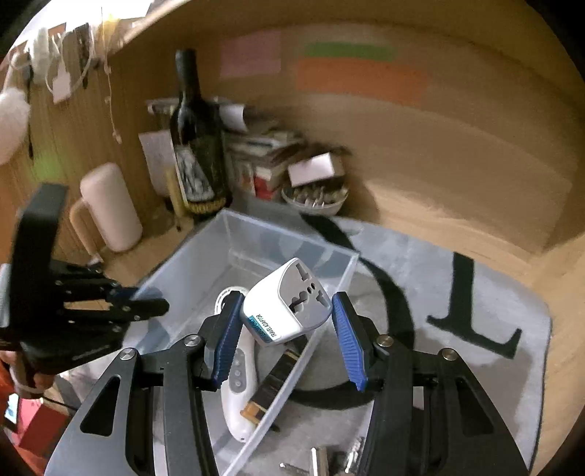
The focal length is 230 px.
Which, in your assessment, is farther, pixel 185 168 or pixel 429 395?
pixel 185 168

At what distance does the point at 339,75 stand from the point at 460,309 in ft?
1.261

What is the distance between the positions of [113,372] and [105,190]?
337 millimetres

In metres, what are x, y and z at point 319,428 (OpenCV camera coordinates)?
(0.029, 0.165, 0.151)

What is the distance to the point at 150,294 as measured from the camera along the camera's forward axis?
187 millimetres

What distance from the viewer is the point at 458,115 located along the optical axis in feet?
0.706

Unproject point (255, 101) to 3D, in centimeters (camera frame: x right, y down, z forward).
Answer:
(-6.1, -27.7, 37.7)

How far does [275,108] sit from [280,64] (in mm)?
88

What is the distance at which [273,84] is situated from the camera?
1.109 ft

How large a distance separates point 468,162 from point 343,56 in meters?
0.252

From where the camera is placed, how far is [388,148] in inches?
12.37

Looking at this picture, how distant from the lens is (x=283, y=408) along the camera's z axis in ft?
0.548

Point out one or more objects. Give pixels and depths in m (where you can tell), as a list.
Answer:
- travel adapter (289, 302): 0.098 m
- clear bin (234, 253)

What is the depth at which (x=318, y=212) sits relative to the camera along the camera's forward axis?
340 millimetres

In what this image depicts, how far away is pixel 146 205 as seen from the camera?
414mm

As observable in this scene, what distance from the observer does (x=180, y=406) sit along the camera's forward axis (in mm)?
44

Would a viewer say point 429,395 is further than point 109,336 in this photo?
No

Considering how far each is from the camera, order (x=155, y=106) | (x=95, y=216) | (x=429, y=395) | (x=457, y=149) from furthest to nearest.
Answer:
(x=155, y=106), (x=95, y=216), (x=457, y=149), (x=429, y=395)
